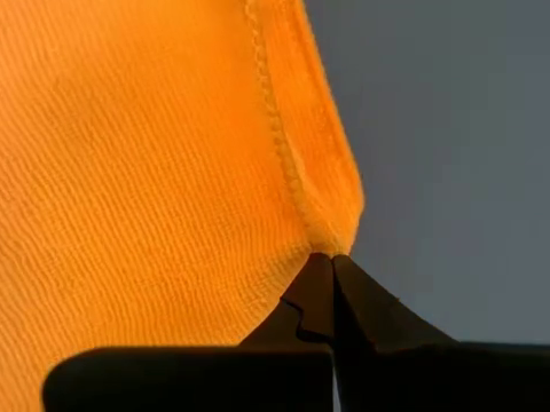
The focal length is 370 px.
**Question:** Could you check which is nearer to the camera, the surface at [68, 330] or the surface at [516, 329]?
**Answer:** the surface at [68, 330]

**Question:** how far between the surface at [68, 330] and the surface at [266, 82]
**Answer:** approximately 0.118 meters

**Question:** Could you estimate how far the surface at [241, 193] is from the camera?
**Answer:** approximately 0.142 meters

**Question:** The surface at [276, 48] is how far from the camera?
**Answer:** approximately 0.142 meters

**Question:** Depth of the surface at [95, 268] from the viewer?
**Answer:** approximately 0.137 meters

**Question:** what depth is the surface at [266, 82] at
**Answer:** approximately 0.142 meters

